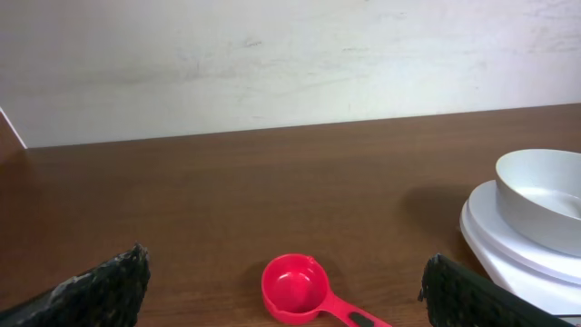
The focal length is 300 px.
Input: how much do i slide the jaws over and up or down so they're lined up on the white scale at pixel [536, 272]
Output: Right: 21.0 centimetres, down: 12.1 centimetres
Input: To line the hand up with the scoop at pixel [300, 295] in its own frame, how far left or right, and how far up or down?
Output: Right: 0.9 centimetres, down: 15.4 centimetres
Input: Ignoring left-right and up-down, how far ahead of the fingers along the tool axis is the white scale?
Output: Roughly 11.3 centimetres
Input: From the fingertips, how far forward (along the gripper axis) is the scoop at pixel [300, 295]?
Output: Roughly 11.8 centimetres
